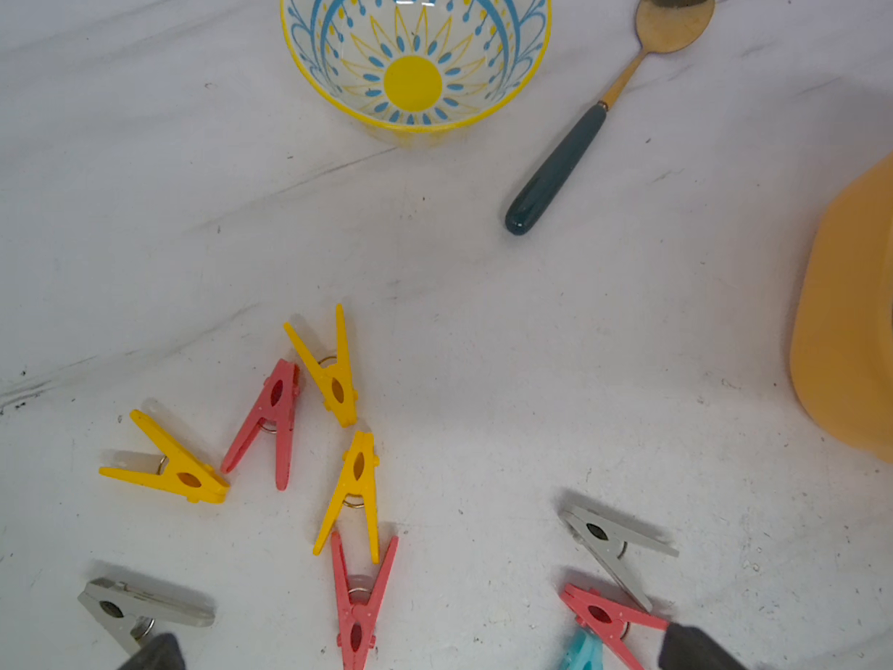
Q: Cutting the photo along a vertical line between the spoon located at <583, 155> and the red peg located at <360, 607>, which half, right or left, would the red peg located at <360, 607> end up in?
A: left
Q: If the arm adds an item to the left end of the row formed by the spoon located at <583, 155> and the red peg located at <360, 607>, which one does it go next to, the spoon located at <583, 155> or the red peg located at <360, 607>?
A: the red peg
